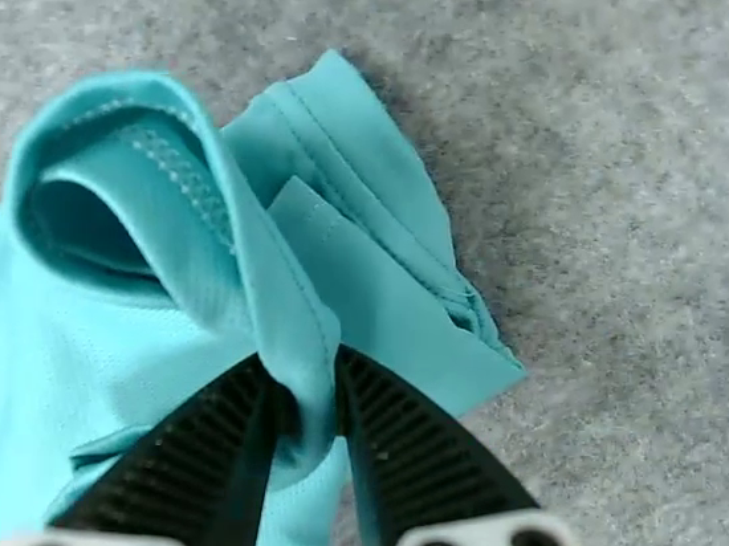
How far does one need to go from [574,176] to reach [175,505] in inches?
5.81

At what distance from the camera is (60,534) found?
7.4 centimetres

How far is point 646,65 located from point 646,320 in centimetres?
7.7

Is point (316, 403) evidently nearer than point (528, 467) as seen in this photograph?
Yes

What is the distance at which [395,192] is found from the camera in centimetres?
17.4

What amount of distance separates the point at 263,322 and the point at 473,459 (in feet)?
0.151

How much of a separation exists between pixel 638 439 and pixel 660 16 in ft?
0.428

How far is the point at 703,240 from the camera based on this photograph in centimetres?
19.0

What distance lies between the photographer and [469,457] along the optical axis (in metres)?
0.094

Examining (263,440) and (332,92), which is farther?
(332,92)

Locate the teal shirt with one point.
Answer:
(371,298)

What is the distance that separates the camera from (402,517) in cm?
8.4

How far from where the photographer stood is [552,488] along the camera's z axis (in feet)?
0.669

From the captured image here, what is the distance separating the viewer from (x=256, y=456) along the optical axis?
105 mm

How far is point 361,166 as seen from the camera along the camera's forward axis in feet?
0.563

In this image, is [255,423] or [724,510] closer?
[255,423]

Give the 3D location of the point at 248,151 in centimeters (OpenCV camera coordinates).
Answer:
(-3.3, -3.4, 16.9)

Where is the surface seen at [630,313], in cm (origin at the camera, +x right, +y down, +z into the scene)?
(8.3, 1.3, 19.5)
